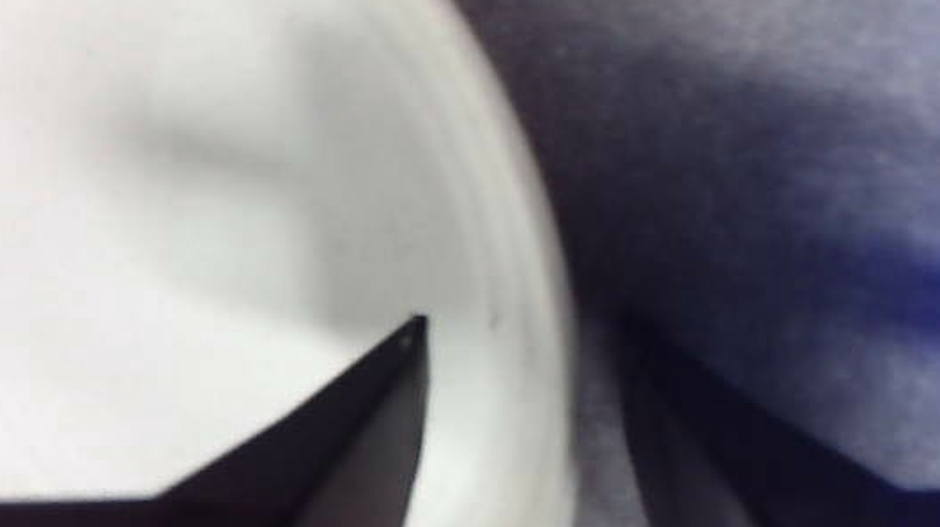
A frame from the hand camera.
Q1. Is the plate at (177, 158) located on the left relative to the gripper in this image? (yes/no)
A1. Yes

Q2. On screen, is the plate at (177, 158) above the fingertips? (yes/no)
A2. Yes

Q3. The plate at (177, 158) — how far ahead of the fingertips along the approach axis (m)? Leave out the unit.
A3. 0.029

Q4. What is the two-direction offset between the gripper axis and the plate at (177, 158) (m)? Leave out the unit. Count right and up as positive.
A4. -0.065, 0.022

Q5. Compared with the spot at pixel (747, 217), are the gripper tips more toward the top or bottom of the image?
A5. Bottom

